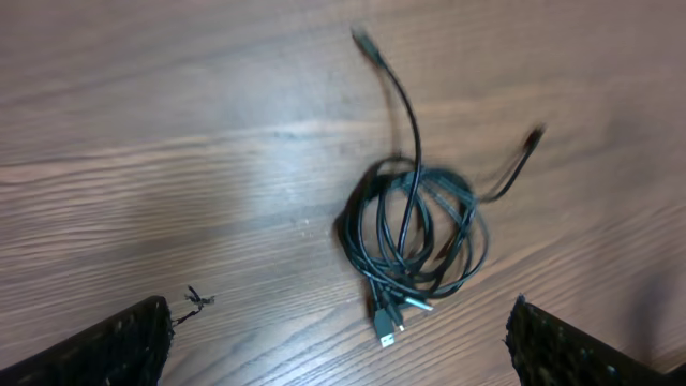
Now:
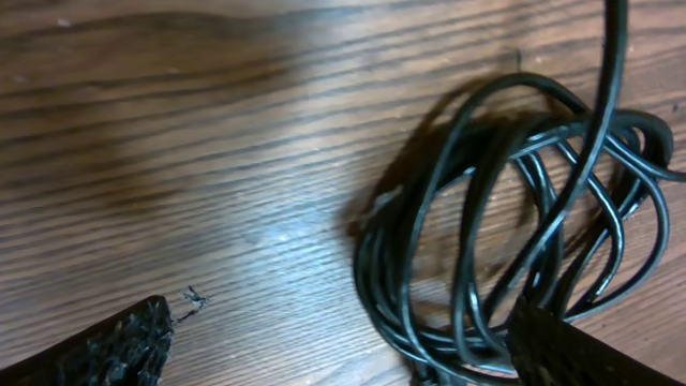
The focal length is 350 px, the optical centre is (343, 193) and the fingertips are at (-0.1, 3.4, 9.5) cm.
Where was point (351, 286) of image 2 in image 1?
[334, 254]
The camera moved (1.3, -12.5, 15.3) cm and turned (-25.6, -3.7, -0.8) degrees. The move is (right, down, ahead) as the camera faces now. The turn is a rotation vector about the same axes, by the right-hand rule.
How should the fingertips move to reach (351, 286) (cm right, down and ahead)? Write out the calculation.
In image 1: (334, 254)
Lens distortion: small
With the camera's turn undone = (334, 254) rotated by (25.6, 3.7, 0.8) degrees = (357, 94)
Parallax in y = 94 - 286 = -192 px
Pixels from centre = 94 - 193 = -99 px
Depth = (focal length * move down - pixels from centre * move ahead) / parallax = (350 * (-12.5) - (-99) * 15.3) / (-192) = (-4375 - (-1514.7)) / (-192) = -2860.3 / (-192) = 14.9 cm
Right of the camera = (x - centre x) * depth / focal length = (351 - 343) * 14.9 / 350 = 0.3 cm
Down from the camera = (y - centre y) * depth / focal length = (286 - 193) * 14.9 / 350 = 4.0 cm
Offset = (right, down, depth) - fingertips = (0.3, 4.0, 14.9) - (-0.1, 3.4, 9.5) = (0.4, 0.6, 5.4) cm
Would the fingertips close on that exact spot? no
